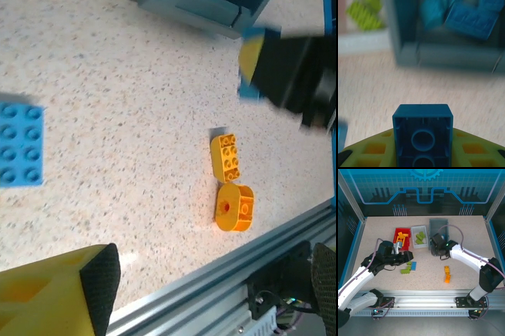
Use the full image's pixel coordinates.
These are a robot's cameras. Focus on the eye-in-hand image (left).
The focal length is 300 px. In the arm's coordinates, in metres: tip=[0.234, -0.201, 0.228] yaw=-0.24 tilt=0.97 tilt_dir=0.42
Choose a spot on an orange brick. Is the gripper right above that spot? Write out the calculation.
Orange brick: at (228, 157)
Spot straight below the gripper: (13, 202)
Gap right in the image ~ 0.242 m
Gap up in the image ~ 0.043 m
Image right, in the arm's axes = (cos(yaw), sin(yaw)) = (cos(-0.24), sin(-0.24)) = (0.971, -0.238)
Image up, in the arm's axes = (-sin(yaw), cos(yaw)) = (0.238, 0.971)
Move = gap right * image right + gap up * image up = 0.242 * (0.971, -0.238) + 0.043 * (0.238, 0.971) = (0.245, -0.016) m
Goal = tip + move = (0.234, -0.201) + (0.245, -0.016) = (0.479, -0.217) m
Distance to move = sqrt(0.245**2 + (-0.016)**2) = 0.246 m
Lined up (within 0.02 m)? 0.246 >= 0.02, so no
